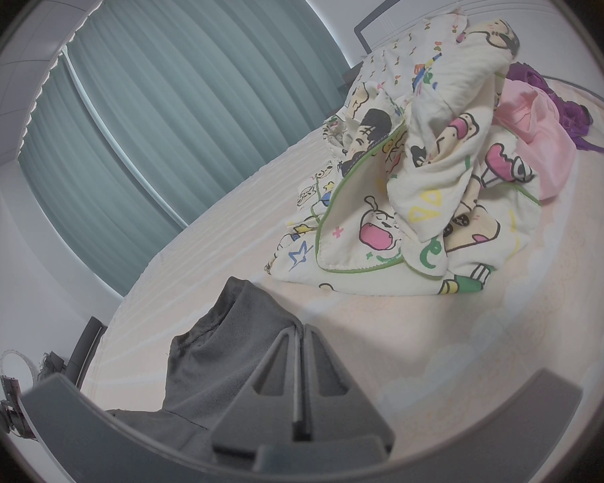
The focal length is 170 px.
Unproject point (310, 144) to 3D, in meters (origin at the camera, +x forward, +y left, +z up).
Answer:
(0.650, -0.035, 0.390)

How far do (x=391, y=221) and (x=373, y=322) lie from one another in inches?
2.74

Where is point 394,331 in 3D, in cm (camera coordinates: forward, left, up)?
(8.7, -5.3, -5.1)

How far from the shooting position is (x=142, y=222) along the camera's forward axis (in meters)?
1.208

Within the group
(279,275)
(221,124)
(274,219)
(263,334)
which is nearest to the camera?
(263,334)

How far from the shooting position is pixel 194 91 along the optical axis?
82.0 centimetres

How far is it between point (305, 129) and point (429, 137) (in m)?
1.332

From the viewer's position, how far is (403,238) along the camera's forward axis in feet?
0.314

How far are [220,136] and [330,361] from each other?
4.545ft

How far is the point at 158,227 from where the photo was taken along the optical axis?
49.98 inches

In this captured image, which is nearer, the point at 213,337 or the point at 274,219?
the point at 213,337

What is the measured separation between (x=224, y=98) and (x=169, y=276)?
118.1cm

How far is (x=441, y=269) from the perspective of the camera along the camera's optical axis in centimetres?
8.1

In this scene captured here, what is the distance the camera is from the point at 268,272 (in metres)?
0.167

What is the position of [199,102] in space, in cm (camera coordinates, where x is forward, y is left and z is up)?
(87.3, 69.0, 94.4)

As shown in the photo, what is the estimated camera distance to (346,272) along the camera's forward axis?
0.119 metres

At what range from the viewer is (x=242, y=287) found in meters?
0.160

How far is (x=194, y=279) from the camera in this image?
0.980ft

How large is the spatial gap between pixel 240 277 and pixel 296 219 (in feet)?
0.344

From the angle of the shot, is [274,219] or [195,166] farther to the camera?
[195,166]

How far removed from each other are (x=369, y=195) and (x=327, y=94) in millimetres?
1438

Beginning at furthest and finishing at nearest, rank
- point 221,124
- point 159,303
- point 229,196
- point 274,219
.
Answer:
point 221,124
point 229,196
point 159,303
point 274,219

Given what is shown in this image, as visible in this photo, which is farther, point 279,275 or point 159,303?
point 159,303
